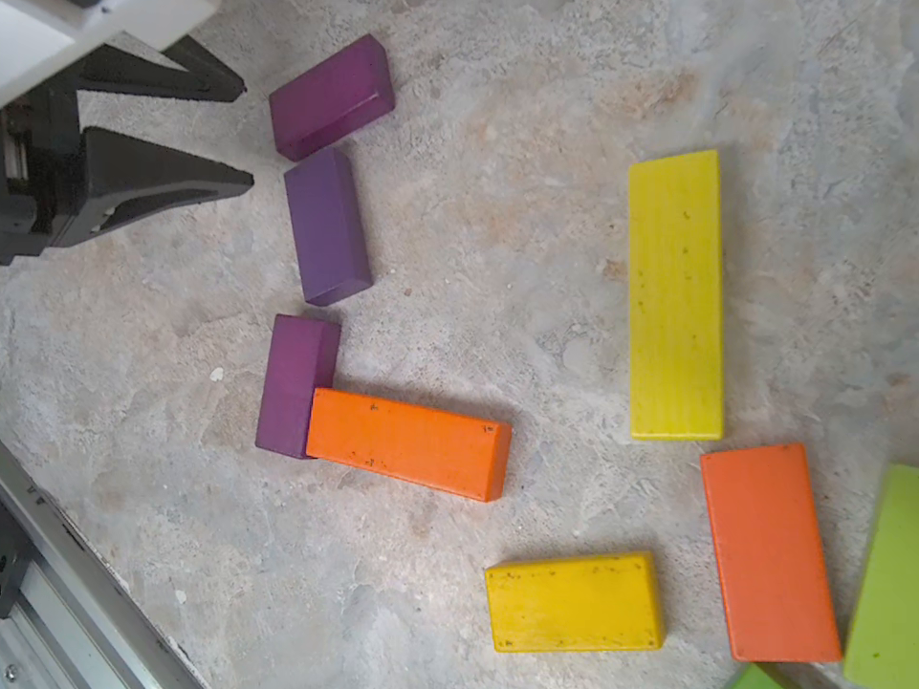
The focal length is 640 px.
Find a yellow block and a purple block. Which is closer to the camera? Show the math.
Yellow block: at (564, 605), depth ≈ 23.0 cm
Purple block: at (341, 96), depth ≈ 29.6 cm
Comparison: 23.0 < 29.6
Closer: yellow block
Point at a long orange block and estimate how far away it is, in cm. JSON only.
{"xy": [424, 445], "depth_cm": 26.2}
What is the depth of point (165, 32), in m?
0.183
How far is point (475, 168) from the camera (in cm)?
27.6
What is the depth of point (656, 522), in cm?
23.0
